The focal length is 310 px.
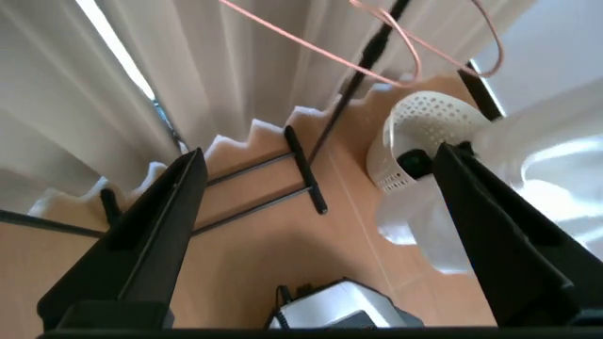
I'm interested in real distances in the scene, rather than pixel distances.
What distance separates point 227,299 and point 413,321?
2.080 feet

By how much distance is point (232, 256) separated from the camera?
115.3 cm

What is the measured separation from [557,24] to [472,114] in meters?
0.467

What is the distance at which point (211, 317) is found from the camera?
107.6 centimetres

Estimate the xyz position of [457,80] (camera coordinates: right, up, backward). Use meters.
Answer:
(0.816, 0.459, -1.559)

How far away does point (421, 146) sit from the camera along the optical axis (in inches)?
55.09

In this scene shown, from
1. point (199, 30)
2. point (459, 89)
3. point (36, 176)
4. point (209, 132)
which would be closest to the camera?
point (199, 30)

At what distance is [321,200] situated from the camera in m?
1.234

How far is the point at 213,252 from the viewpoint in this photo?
115.1cm

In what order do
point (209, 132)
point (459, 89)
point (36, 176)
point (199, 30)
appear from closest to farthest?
1. point (199, 30)
2. point (36, 176)
3. point (209, 132)
4. point (459, 89)

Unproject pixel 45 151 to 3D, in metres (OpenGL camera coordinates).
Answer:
(-0.655, 0.049, -0.791)

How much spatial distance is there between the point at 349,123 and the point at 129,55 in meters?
0.969

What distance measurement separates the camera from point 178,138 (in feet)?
3.352

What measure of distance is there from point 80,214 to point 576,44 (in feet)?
6.325

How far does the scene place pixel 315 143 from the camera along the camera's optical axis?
1.321m

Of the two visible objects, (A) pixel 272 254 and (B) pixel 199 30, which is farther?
(A) pixel 272 254

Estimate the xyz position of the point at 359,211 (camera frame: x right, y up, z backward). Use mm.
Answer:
(253, -171, -1267)

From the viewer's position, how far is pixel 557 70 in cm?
119.6

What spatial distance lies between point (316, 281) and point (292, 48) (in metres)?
0.825

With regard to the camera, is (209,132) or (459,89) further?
(459,89)

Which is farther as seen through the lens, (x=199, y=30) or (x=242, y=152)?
(x=242, y=152)

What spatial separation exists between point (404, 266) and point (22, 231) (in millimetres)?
1444

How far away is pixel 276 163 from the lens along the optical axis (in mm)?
1287
